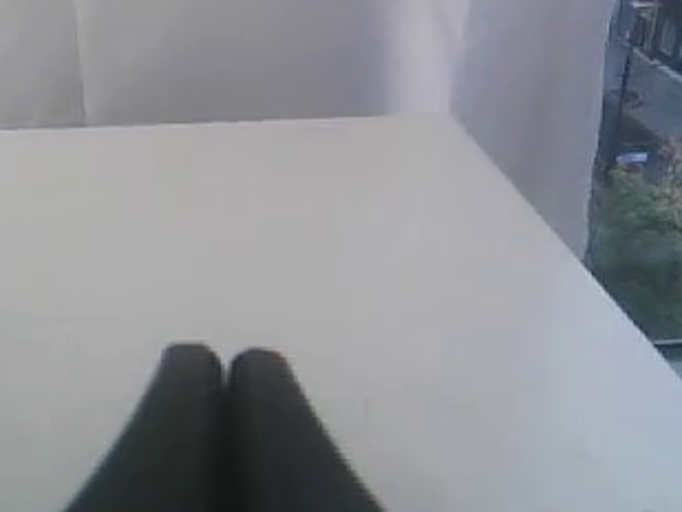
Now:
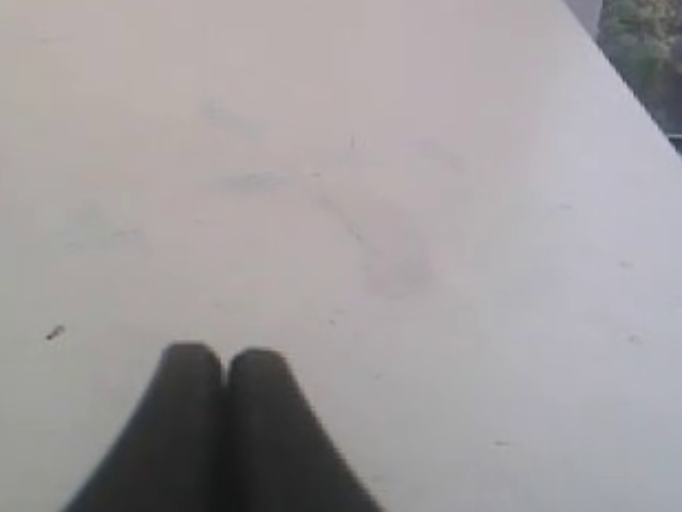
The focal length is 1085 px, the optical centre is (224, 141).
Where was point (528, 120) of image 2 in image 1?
[534, 359]
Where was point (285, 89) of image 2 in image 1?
[294, 348]
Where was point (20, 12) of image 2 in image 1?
[36, 292]
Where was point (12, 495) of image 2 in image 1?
out of view
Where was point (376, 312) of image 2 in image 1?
out of view
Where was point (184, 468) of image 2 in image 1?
on the gripper
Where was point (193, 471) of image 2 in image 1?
on the gripper
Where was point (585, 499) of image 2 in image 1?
out of view
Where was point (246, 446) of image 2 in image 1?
on the gripper
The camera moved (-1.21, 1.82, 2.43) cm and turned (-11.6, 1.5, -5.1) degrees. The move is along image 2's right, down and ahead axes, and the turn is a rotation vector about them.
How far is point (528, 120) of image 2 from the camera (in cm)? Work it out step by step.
Same point in image 1: (534, 359)
Lens distortion: small
With the camera's turn undone = (534, 359) rotated by (11.6, -1.5, 5.1) degrees = (487, 161)
Parallax in x = 487 - 528 = -41 px
Pixels from centre = 487 - 224 = 263 px
Depth = (focal length × move right - pixels from centre × move ahead) / parallax = (1085 × (-1.21) - 263 × 2.43) / (-41) = (-1312.85 - 639.09) / (-41) = -1951.94 / (-41) = 47.6 cm
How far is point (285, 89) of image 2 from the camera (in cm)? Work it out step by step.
Same point in image 1: (294, 348)
Lens distortion: small
With the camera's turn undone = (294, 348) rotated by (11.6, -1.5, 5.1) degrees = (256, 130)
Parallax in y = 130 - 89 = 41 px
Pixels from centre = 130 - 141 = -11 px
Depth = (focal length × move down - pixels from centre × move ahead) / parallax = (1085 × 1.82 - (-11) × 2.43) / 41 = (1974.7 - (-26.73)) / 41 = 2001.43 / 41 = 48.8 cm
